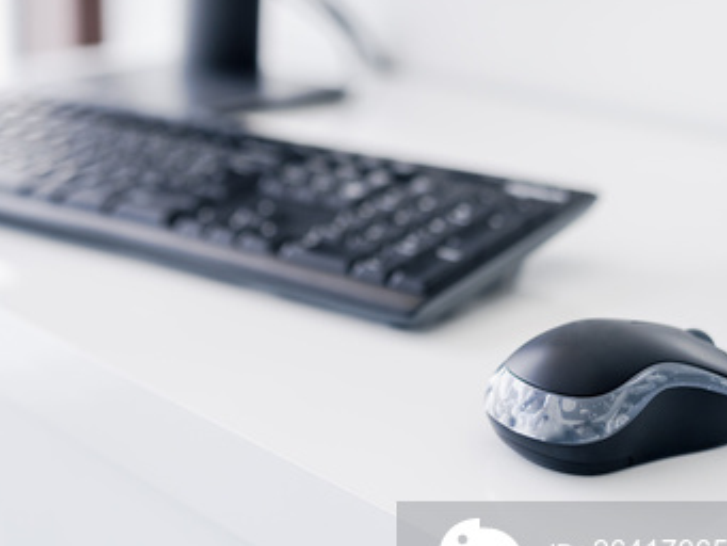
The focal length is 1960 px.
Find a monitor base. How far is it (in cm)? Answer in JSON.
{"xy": [195, 92], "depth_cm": 129.3}
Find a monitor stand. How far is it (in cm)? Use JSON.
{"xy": [214, 35], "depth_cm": 135.4}
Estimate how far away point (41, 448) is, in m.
0.943
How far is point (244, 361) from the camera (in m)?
0.885
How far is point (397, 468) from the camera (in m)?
0.813
